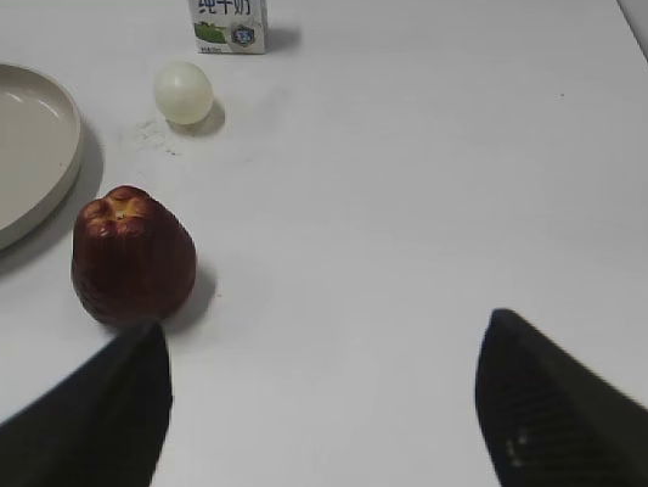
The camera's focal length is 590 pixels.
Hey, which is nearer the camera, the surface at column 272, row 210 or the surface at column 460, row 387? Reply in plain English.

For the surface at column 272, row 210 versus the surface at column 460, row 387, closer to the camera is the surface at column 460, row 387.

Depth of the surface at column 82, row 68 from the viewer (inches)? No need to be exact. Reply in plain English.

The depth of the surface at column 82, row 68 is 23 inches.

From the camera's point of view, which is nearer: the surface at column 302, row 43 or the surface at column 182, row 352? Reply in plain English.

Between the surface at column 182, row 352 and the surface at column 302, row 43, the nearer to the camera turns out to be the surface at column 182, row 352.

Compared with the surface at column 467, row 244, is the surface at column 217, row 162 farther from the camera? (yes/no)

yes

